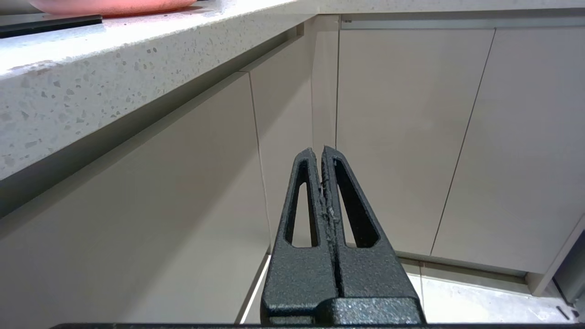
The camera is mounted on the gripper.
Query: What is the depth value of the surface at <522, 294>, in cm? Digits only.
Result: 93.9
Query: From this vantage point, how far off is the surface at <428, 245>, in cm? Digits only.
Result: 96.2
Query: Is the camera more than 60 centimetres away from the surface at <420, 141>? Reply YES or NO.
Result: YES.
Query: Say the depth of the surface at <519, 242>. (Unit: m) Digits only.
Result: 0.844
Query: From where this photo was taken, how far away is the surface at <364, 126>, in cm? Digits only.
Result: 79.2
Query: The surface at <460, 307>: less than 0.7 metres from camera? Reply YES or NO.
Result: NO.
